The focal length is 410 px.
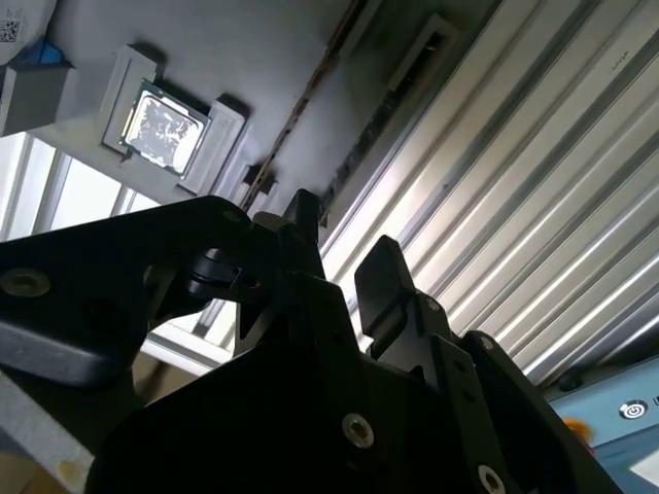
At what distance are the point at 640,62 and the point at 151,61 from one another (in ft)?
0.795

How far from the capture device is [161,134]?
0.208 m

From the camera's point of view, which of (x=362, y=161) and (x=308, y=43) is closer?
(x=308, y=43)

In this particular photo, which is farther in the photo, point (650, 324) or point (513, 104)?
point (650, 324)

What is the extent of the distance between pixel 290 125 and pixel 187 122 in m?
0.052

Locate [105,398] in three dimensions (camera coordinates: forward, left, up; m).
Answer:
(0.064, 0.035, -0.024)

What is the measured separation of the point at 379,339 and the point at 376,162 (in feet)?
0.423

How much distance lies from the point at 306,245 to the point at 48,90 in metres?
0.175

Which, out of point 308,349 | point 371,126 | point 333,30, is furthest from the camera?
point 371,126

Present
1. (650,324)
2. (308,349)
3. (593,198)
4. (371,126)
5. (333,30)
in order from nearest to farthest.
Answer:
(308,349), (333,30), (371,126), (593,198), (650,324)

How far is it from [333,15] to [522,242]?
0.557 feet

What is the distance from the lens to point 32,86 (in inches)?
7.32

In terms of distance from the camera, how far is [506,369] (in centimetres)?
10.1

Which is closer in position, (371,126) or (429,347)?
(429,347)

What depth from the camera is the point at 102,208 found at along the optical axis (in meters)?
0.248

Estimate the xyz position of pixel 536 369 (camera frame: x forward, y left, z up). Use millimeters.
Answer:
(299, -154, -92)

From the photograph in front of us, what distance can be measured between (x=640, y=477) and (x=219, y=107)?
0.395 metres

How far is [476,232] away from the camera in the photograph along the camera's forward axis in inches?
9.79

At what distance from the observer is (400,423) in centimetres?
7.4

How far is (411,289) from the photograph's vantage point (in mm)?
122

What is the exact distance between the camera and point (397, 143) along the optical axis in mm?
225

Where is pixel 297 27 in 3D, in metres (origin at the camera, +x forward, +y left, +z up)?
(0.194, 0.015, 0.105)

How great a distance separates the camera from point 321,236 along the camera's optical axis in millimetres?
249
